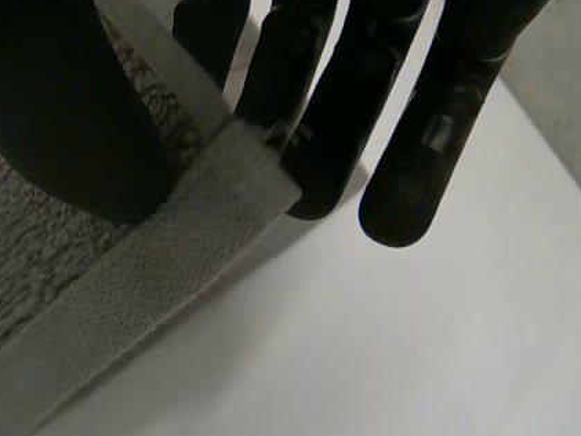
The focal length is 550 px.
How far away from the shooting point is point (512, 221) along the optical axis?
504 mm

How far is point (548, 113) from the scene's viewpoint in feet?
2.04

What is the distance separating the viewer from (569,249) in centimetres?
54.7

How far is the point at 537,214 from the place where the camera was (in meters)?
0.54
